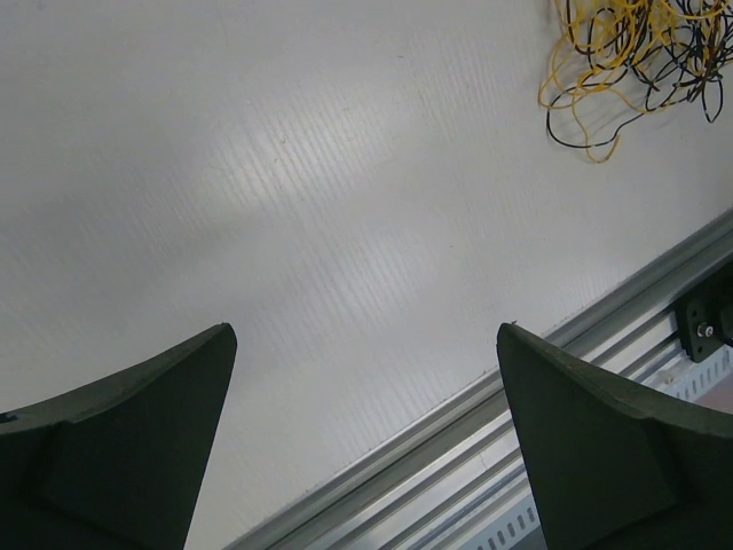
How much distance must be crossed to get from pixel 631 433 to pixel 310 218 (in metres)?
0.21

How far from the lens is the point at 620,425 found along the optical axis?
75 millimetres

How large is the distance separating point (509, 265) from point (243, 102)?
0.20 metres

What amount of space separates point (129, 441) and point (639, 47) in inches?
15.21

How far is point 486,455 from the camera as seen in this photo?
13.86 inches

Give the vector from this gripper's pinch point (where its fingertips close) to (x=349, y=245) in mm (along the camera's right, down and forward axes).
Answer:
(-2, -42, 124)

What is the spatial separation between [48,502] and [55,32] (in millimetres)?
217

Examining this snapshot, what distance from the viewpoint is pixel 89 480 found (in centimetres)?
7.4

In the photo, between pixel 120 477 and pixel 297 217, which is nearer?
pixel 120 477

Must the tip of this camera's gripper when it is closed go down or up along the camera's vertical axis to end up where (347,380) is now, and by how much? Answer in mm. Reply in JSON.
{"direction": "down", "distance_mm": 44}

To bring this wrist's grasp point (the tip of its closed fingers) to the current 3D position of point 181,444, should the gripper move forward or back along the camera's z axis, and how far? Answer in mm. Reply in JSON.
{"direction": "back", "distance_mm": 41}

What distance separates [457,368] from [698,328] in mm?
248

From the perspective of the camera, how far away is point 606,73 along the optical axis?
1.010ft

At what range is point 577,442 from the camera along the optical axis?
0.09m

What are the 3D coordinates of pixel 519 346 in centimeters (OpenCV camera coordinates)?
(4.7, 1.7, 12.7)

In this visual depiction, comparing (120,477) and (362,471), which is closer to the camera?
(120,477)

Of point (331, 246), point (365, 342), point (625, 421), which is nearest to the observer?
point (625, 421)

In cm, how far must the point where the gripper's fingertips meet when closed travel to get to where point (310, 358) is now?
13.8

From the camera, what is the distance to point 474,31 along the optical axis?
26.8 cm

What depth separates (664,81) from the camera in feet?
1.08

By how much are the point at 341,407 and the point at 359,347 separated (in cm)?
4.2

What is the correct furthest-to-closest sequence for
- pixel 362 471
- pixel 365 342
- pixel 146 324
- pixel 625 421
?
pixel 362 471 → pixel 365 342 → pixel 146 324 → pixel 625 421

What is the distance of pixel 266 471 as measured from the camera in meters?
0.29

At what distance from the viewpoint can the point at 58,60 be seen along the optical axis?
20.3cm

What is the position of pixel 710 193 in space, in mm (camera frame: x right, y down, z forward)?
(310, -82, 376)

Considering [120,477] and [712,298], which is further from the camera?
[712,298]

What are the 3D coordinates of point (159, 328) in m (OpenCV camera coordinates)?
(-0.107, 0.022, 0.246)
